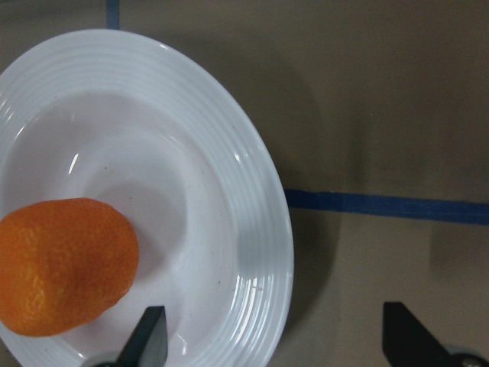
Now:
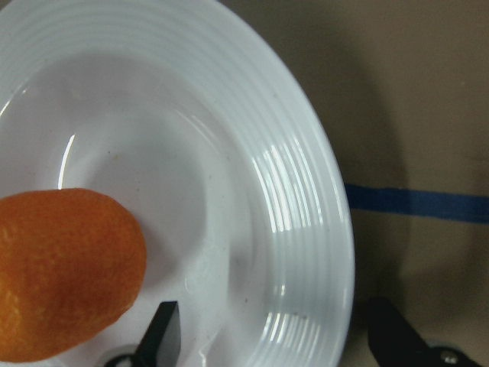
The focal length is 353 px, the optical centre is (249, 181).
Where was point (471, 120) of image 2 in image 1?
[376, 141]
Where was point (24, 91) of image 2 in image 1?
[35, 120]
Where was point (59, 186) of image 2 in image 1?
[64, 197]
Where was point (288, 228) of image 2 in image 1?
[246, 223]
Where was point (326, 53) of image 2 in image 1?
[274, 92]
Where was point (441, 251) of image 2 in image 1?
[361, 238]
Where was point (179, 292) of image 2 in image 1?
[166, 280]
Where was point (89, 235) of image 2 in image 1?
[94, 234]
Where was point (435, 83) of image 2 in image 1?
[351, 115]
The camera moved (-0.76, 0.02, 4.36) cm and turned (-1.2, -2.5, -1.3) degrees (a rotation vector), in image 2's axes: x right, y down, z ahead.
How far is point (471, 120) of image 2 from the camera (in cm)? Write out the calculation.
In image 1: (376, 141)
Lens distortion: small
Without the rotation = (376, 141) rotated by (1.2, 2.5, 1.3) degrees = (395, 136)
Shift in x = 395 - 471 = -76 px
Pixels from centre = 395 - 249 = 146 px
Depth = (focal length * move right - pixels from centre * move ahead) / shift = (353 * (-0.76) - 146 * 4.36) / (-76) = (-268.28 - 636.56) / (-76) = -904.84 / (-76) = 11.9 cm
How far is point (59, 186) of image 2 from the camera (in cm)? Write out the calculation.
In image 1: (64, 197)
Lens distortion: small
Without the rotation = (64, 197) rotated by (1.2, 2.5, 1.3) degrees = (83, 185)
Shift in x = 83 - 59 = 24 px
Pixels from centre = 83 - 249 = -166 px
Depth = (focal length * move right - pixels from centre * move ahead) / shift = (353 * (-0.76) - (-166) * 4.36) / 24 = (-268.28 - (-723.76)) / 24 = 455.48 / 24 = 19.0 cm
